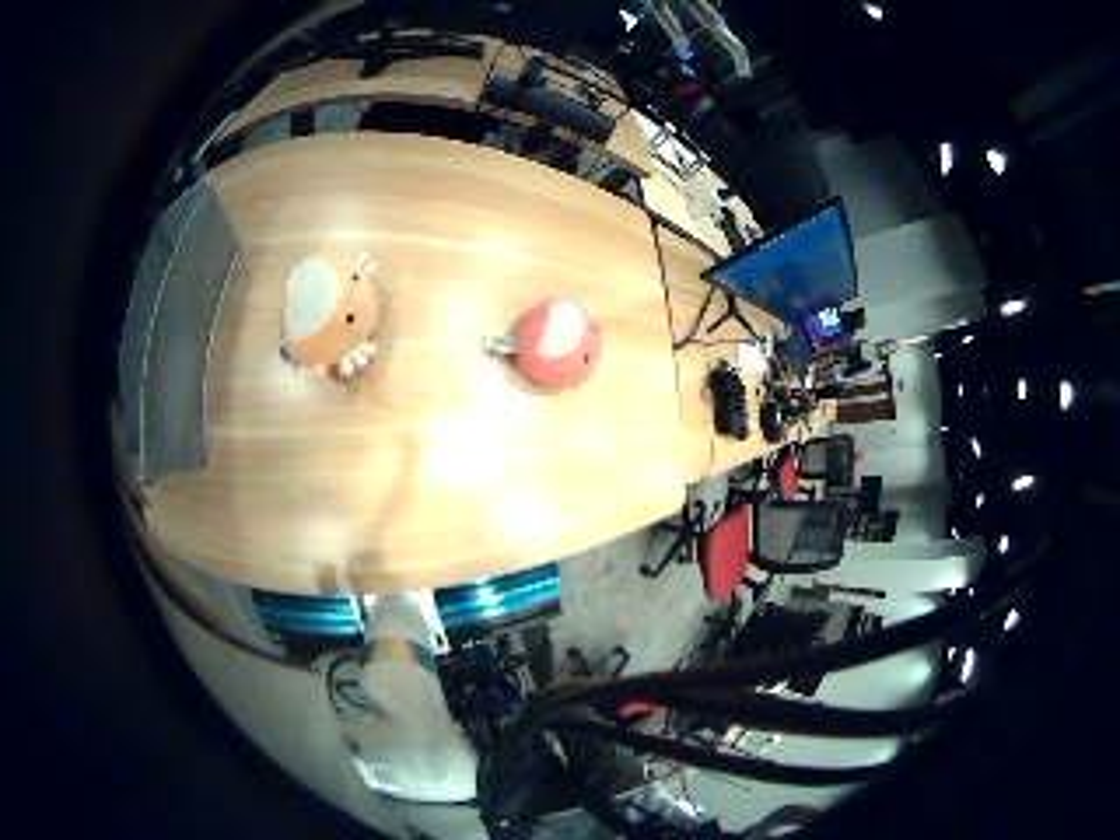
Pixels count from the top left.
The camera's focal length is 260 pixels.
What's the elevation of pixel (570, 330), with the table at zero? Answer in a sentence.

Relative to the table, the height of pixel (570, 330) is 9.2 centimetres.

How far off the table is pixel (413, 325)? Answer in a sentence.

Pixel (413, 325) is 0.0 centimetres above the table.

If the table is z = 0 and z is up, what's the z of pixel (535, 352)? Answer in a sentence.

Measured up from the table, pixel (535, 352) is at 7.2 centimetres.

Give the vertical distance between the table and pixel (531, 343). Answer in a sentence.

Measured up from the table, pixel (531, 343) is at 7.0 centimetres.

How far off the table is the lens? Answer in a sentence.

The camera is 36.4 centimetres above the table.

